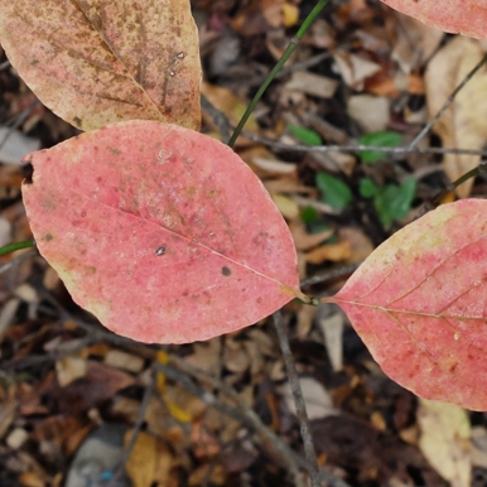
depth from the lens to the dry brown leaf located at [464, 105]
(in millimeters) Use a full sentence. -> The picture puts the dry brown leaf located at [464, 105] at a depth of 582 mm.
